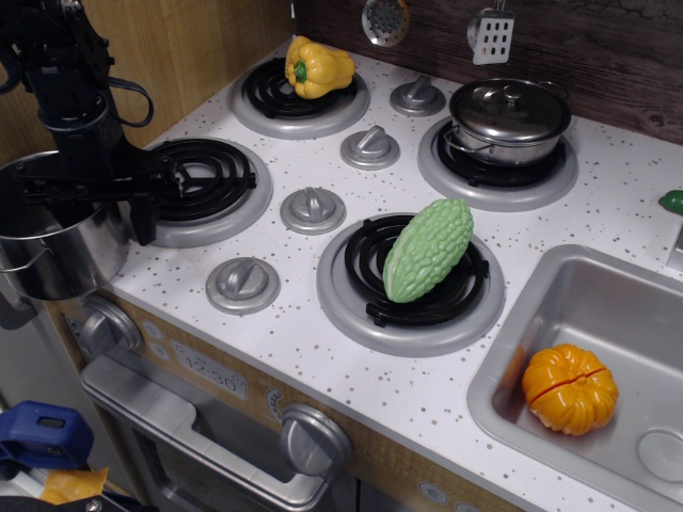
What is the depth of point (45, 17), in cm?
30.6
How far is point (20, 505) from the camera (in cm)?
25.6
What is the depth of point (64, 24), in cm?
32.9
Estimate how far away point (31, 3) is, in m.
0.302
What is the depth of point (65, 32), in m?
0.333
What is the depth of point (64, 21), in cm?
32.8
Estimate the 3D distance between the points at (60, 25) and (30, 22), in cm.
1.9
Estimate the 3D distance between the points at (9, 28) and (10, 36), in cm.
1.3
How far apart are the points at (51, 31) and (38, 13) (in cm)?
2.2
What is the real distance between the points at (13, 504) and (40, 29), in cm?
21.8
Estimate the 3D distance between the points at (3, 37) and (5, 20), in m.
0.038
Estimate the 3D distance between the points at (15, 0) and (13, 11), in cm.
0.5
